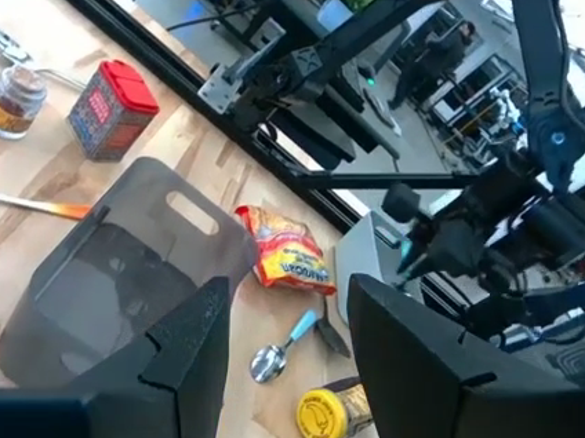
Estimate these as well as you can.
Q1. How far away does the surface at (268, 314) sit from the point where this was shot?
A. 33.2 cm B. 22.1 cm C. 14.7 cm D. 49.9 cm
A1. D. 49.9 cm

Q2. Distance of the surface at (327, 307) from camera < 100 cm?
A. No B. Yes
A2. B. Yes

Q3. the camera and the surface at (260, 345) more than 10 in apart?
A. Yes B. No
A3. A. Yes

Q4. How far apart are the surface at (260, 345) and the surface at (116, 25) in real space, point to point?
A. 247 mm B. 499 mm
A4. B. 499 mm

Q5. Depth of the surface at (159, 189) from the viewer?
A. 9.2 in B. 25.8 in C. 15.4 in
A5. C. 15.4 in

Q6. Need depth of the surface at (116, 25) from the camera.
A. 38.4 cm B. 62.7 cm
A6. B. 62.7 cm

